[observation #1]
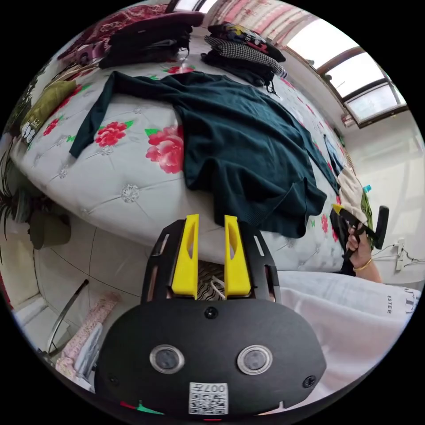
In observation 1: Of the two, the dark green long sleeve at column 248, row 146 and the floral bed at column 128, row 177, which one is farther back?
The dark green long sleeve
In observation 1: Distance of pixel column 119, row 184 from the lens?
8 inches
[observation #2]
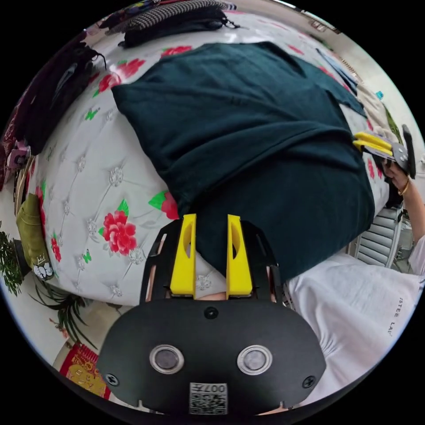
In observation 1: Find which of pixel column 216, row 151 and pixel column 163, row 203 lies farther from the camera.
Pixel column 216, row 151
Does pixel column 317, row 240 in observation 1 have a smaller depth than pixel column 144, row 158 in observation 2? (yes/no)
No
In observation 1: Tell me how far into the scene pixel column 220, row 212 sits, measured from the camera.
10 inches
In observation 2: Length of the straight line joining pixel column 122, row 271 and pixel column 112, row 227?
4 inches
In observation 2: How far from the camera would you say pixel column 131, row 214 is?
8 inches
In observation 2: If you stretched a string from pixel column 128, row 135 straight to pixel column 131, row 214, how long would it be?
7 inches
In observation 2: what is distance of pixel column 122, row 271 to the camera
9 inches
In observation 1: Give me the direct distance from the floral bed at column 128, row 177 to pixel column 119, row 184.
1 inch
